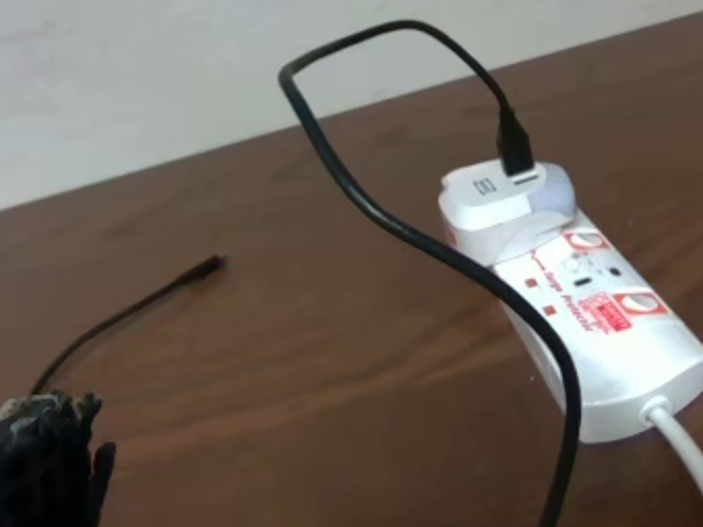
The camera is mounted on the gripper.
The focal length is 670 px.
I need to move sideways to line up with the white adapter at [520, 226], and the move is 0.061 m to the right.
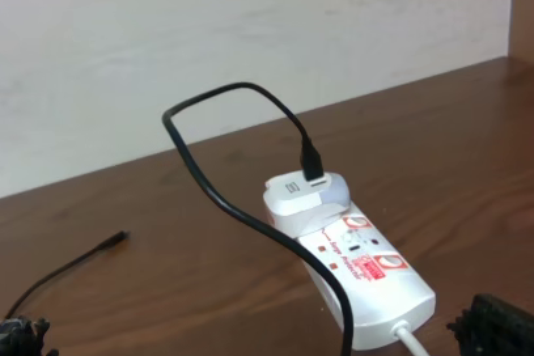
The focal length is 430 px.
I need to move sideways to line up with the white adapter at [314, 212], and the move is 0.061 m to the right.
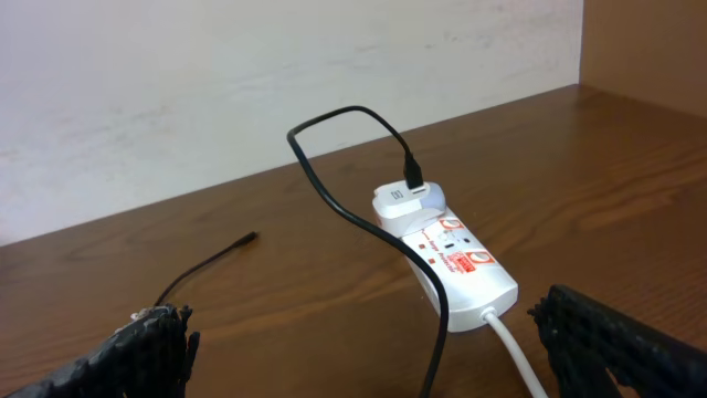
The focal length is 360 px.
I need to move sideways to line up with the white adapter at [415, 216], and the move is 0.061 m to the right.
